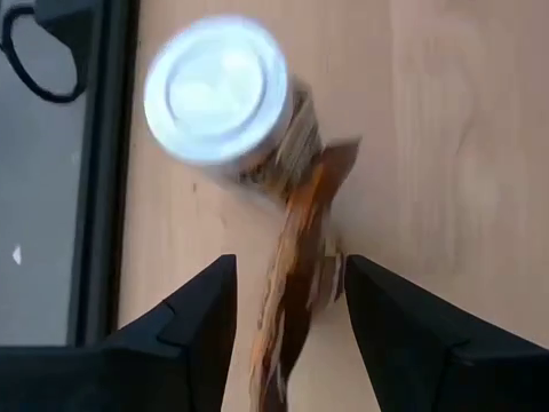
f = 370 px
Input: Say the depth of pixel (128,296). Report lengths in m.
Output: 0.214 metres
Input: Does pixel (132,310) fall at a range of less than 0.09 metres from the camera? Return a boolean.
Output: False
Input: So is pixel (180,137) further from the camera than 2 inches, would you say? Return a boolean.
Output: True
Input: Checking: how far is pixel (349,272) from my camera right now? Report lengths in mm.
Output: 104 millimetres
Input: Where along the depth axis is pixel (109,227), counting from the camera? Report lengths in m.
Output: 0.212 metres
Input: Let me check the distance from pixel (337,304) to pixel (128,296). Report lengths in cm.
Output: 12.0 centimetres
